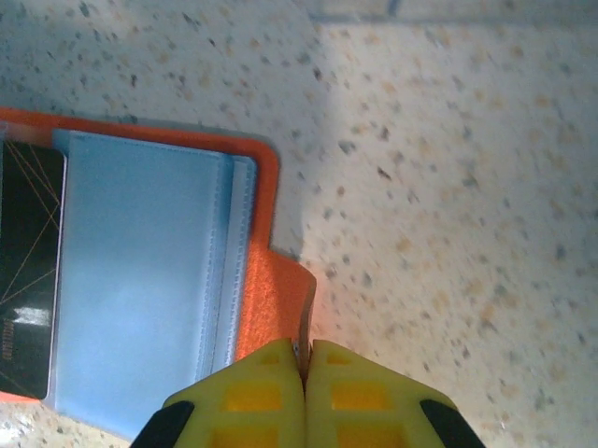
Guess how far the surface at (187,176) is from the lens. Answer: 10.4 cm.
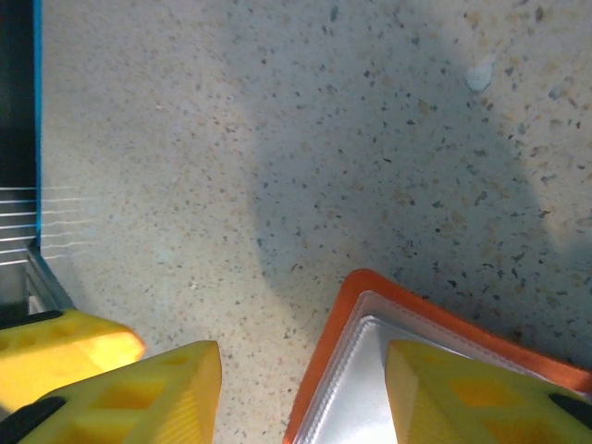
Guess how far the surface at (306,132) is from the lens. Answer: 15.5 cm.
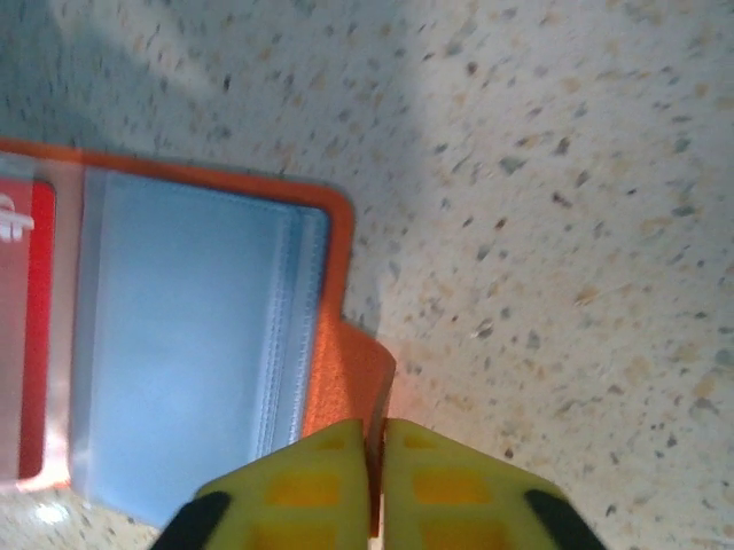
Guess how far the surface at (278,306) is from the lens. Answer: 10.9 cm.
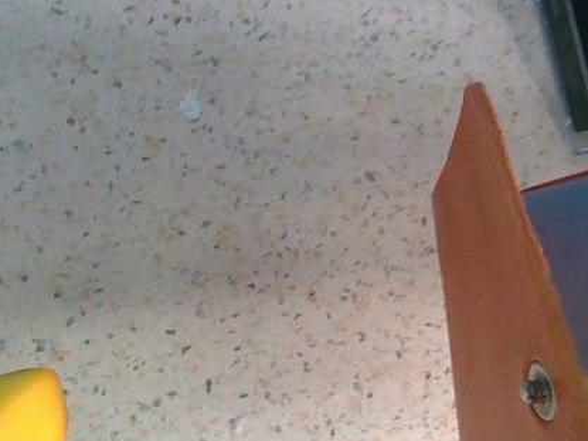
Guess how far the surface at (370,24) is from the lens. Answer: 22.3 cm.
